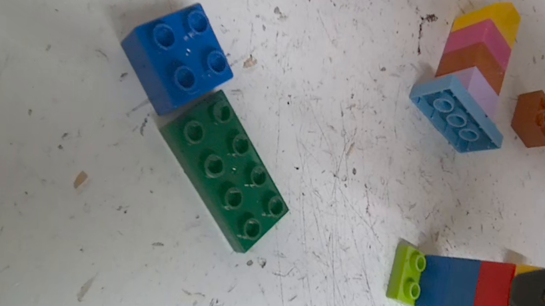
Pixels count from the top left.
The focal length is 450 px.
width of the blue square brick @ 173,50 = 4 cm
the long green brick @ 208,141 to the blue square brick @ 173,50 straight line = 4 cm
